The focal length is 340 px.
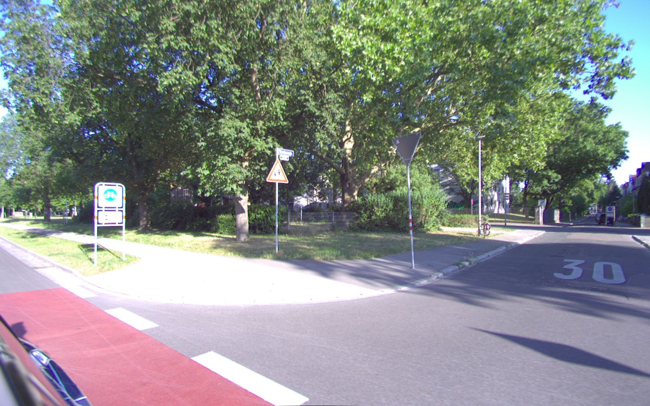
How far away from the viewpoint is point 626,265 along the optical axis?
9470 millimetres

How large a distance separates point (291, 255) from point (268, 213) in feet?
21.8

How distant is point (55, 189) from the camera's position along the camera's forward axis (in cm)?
3942

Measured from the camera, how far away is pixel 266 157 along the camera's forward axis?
42.0ft

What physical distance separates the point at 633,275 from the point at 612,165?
46102mm

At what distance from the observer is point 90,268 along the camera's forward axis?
8.95 m

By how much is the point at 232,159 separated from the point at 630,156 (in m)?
48.0

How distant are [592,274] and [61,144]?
3055 cm

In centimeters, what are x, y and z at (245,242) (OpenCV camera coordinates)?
(-280, 150, 1273)

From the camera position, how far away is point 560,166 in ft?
142

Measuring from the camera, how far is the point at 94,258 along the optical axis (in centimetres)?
1043

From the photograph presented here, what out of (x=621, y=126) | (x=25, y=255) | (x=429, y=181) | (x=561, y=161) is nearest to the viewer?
(x=25, y=255)

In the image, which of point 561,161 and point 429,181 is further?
point 561,161

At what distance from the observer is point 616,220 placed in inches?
1690

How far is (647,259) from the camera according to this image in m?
10.8

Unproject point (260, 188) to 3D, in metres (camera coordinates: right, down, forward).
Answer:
(-2.49, -0.54, 14.02)

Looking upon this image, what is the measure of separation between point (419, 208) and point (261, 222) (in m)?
8.53

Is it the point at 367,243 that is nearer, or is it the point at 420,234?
the point at 367,243

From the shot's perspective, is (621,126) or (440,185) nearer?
(440,185)

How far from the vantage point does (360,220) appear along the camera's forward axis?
63.4 ft

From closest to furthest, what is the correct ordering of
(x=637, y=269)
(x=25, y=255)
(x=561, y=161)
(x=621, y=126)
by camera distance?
1. (x=637, y=269)
2. (x=25, y=255)
3. (x=621, y=126)
4. (x=561, y=161)

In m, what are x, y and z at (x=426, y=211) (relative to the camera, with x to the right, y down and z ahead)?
(5.73, 0.49, 18.27)

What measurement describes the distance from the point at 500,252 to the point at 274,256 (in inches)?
343
